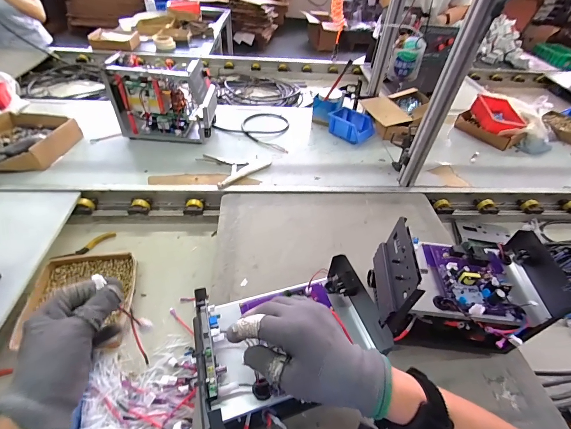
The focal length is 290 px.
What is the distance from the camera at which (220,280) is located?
25.08 inches

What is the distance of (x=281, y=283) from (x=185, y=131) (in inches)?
25.62

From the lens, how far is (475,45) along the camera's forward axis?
617 mm

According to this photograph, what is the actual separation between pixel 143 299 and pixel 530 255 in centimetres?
78.3

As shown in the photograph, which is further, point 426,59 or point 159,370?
point 426,59

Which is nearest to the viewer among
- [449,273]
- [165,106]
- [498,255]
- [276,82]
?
[449,273]

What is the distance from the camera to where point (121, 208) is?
0.81 metres

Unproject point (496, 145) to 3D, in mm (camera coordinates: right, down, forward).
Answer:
(809, -264, 1117)

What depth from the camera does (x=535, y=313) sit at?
481 mm

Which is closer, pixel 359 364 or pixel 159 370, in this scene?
pixel 359 364

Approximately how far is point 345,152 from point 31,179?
3.093 ft

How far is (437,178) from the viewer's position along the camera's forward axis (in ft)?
3.05

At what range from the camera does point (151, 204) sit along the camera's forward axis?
0.84 meters

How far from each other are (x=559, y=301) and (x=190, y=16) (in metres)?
2.28

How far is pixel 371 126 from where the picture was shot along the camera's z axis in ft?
3.52

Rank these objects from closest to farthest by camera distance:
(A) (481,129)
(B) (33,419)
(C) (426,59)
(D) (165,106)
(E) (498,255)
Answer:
(B) (33,419)
(E) (498,255)
(D) (165,106)
(A) (481,129)
(C) (426,59)

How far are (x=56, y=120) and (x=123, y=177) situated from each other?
432 mm

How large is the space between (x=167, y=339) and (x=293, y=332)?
17.82 inches

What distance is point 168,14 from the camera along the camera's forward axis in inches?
73.58

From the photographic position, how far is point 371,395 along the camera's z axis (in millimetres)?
259

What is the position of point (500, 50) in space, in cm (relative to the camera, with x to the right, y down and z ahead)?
(140.1, -106.4, 189.8)

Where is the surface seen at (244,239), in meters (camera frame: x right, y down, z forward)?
(-0.101, 0.062, 0.715)

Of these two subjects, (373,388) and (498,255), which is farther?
(498,255)
